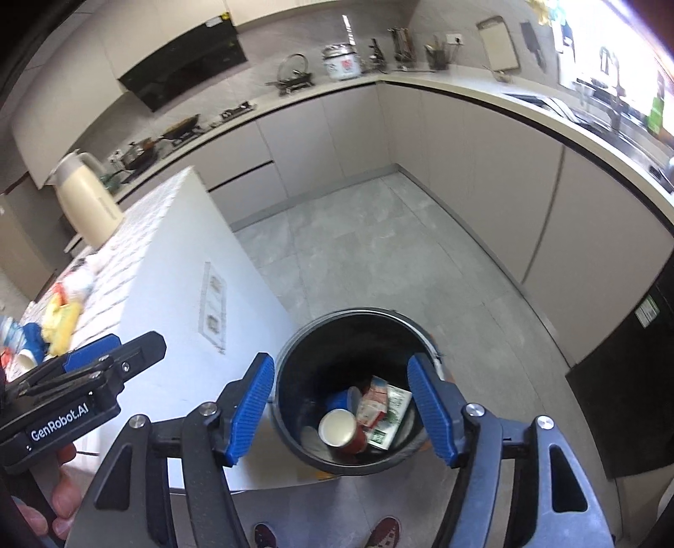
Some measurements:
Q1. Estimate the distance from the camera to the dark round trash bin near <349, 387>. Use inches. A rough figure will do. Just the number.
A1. 20

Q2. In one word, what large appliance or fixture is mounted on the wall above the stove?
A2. Hood

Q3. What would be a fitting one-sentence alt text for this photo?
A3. A gripper with blue-padded fingers reaches out in a kitchen with pale cabinets and a grey tiled floor.

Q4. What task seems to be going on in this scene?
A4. Someone seems to be using a hand-held gripper to put rubbish into a bin.

